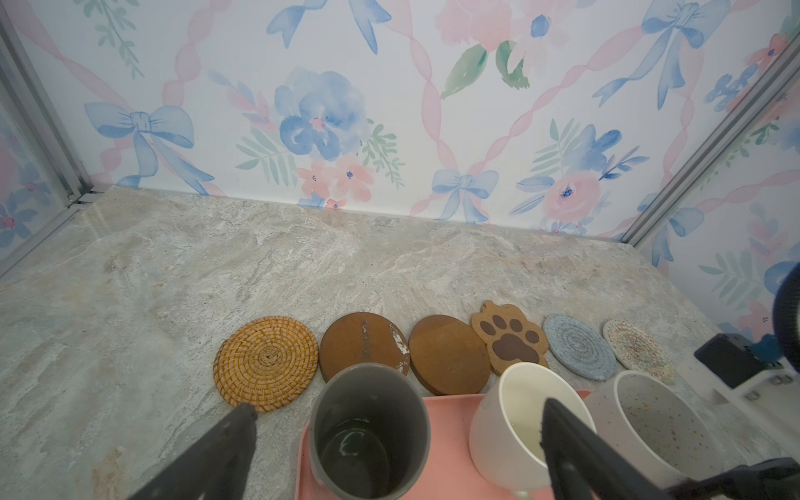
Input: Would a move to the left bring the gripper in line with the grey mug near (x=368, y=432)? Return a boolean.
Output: True
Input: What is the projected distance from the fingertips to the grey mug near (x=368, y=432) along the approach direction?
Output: 12 cm.
